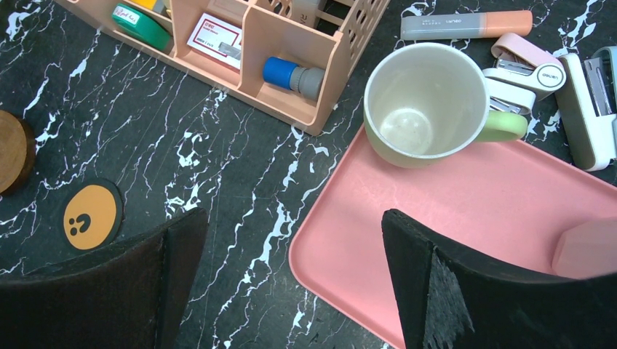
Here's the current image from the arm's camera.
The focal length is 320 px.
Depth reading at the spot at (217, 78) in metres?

0.307 m

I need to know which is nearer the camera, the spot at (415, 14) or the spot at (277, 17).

The spot at (277, 17)

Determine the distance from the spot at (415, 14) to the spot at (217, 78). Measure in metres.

0.213 m

